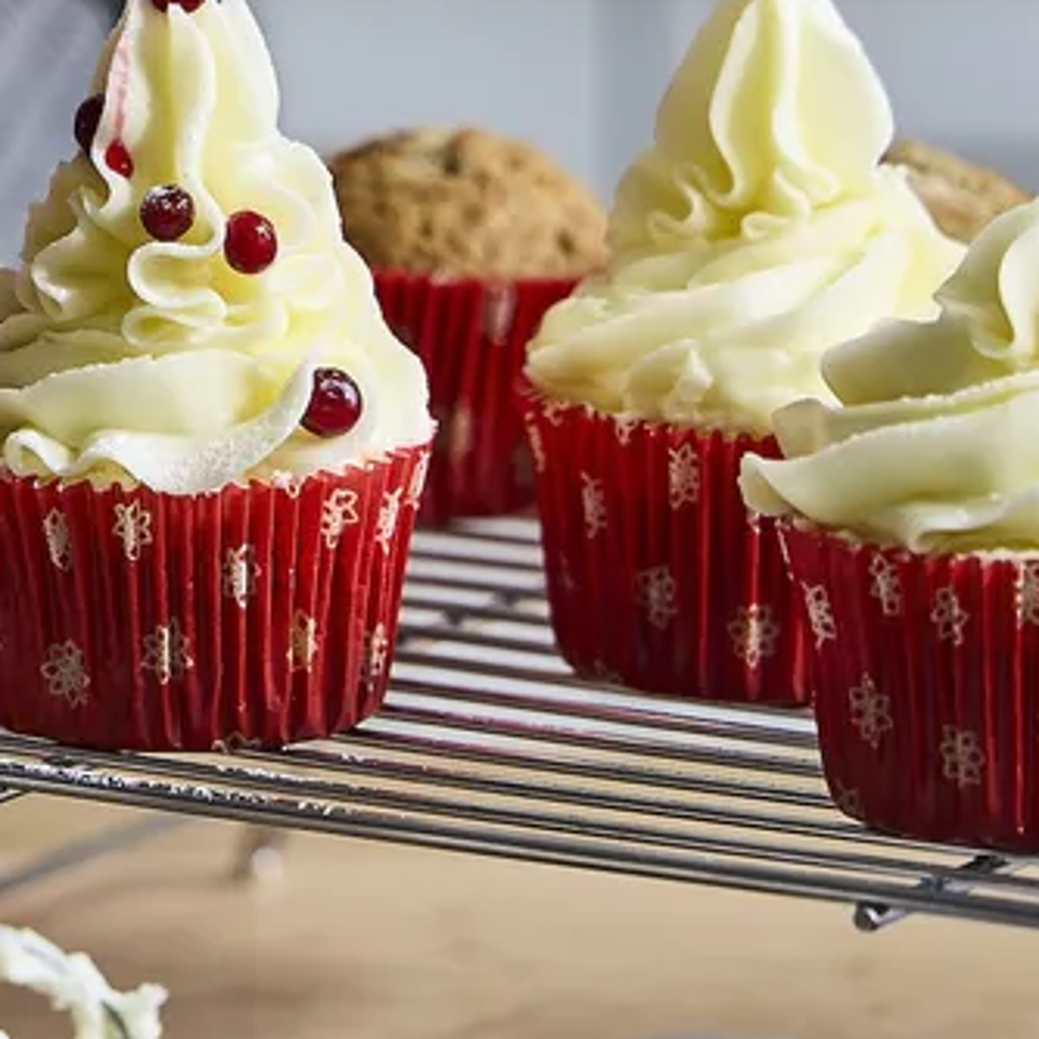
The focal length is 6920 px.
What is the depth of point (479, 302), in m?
1.103
